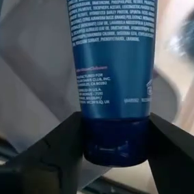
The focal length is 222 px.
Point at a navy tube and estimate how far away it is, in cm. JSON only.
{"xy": [112, 54], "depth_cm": 8.1}
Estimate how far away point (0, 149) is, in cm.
28.2
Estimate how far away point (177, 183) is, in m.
0.071
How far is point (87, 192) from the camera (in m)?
0.265
